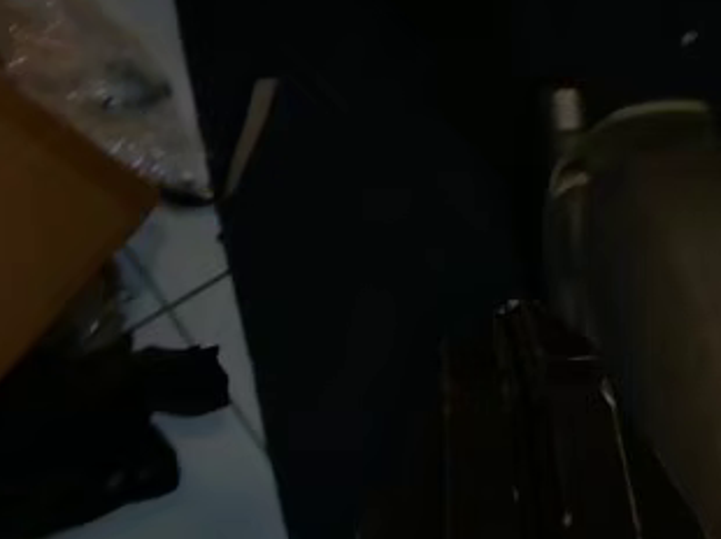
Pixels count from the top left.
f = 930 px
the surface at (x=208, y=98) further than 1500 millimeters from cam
Nope.
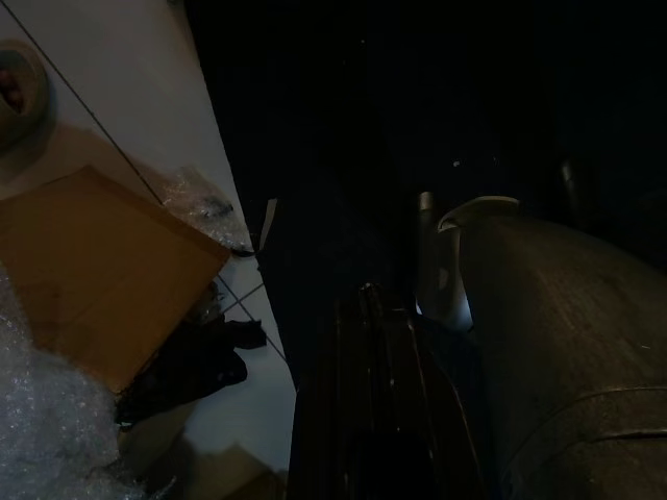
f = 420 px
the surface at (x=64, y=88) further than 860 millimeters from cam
Nope.
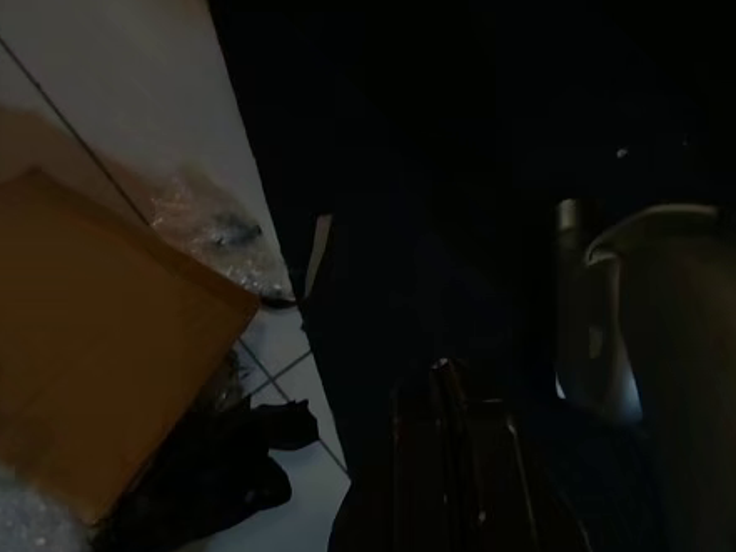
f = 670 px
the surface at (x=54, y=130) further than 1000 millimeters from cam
Nope.
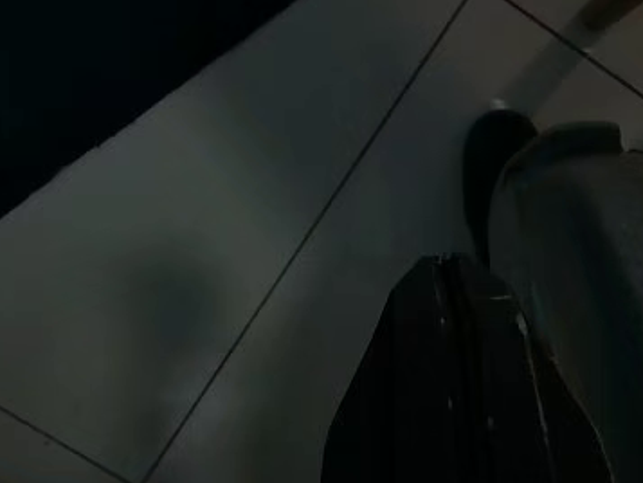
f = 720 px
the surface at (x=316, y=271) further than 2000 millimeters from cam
Nope.
